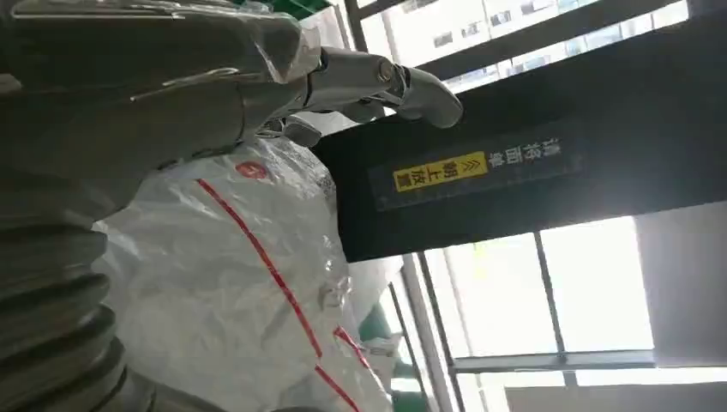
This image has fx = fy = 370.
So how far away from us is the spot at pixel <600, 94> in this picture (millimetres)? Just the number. 327
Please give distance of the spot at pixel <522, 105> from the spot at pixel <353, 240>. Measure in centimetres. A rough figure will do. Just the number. 24
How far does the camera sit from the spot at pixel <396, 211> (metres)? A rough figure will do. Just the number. 0.42
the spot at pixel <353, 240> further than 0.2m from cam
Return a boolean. true
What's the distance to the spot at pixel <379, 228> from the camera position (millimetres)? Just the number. 437
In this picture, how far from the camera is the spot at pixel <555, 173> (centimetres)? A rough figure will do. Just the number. 35
